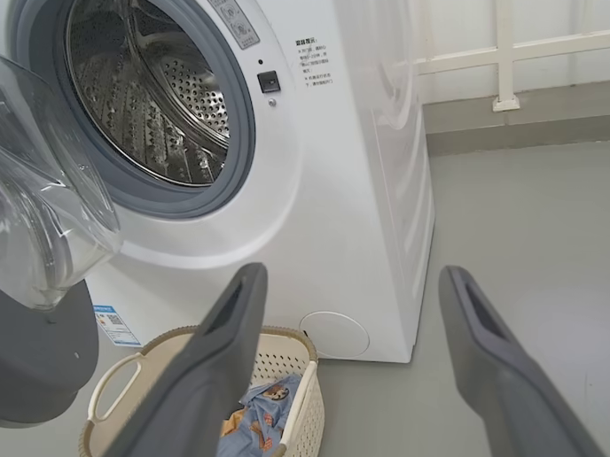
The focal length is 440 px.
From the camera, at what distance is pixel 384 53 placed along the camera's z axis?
21.12 inches

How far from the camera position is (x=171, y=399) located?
7.4cm

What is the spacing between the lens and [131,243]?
2.214 ft

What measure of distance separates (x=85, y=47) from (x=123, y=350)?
53.8 centimetres

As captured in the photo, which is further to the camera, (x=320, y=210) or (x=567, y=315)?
(x=567, y=315)

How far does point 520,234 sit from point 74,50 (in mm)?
794

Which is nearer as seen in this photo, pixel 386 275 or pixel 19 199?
pixel 19 199

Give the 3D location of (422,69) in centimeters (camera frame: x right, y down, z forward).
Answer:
(32.5, -44.3, 118.7)

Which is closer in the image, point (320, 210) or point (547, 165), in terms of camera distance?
point (320, 210)

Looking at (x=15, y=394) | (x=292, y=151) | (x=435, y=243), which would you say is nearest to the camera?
(x=15, y=394)

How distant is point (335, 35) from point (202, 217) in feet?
1.05

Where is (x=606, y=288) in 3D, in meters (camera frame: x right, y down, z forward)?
(0.468, 0.094, 0.657)

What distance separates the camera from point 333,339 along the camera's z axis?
0.65 m

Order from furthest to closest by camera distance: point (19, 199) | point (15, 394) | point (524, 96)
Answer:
point (524, 96), point (19, 199), point (15, 394)

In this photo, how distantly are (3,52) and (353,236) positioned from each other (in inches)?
18.56

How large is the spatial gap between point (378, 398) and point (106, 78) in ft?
1.98

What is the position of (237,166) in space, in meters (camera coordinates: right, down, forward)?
(-0.082, -0.076, 0.535)

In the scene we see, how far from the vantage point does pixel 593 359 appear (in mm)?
571

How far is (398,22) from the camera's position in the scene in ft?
2.00

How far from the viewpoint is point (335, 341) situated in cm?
64.8

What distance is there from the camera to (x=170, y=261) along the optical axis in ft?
2.18

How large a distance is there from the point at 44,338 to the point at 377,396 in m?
0.43

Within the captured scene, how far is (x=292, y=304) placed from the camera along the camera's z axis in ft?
2.06
